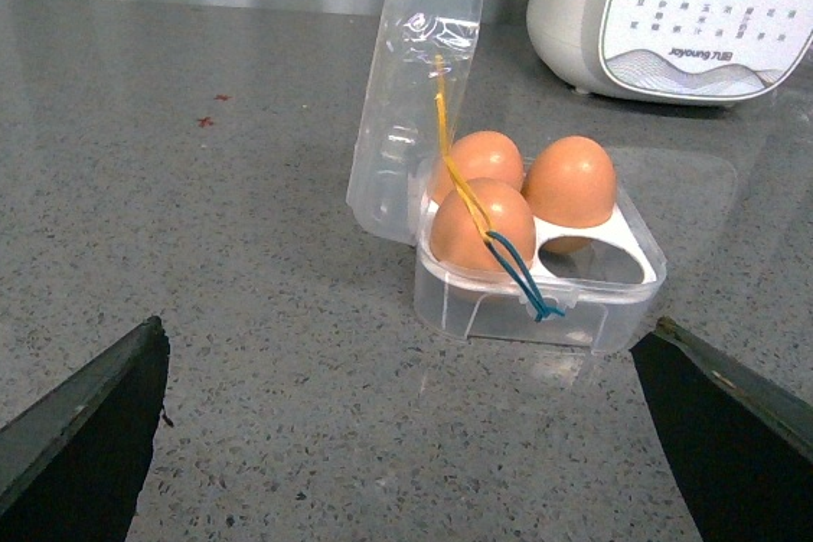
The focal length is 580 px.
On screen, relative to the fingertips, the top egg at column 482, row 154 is higher.
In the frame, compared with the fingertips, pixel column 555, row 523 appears lower.
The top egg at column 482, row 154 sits 16.7 cm from the gripper's fingertips.
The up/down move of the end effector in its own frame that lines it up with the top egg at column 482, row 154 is 3.3 cm down.
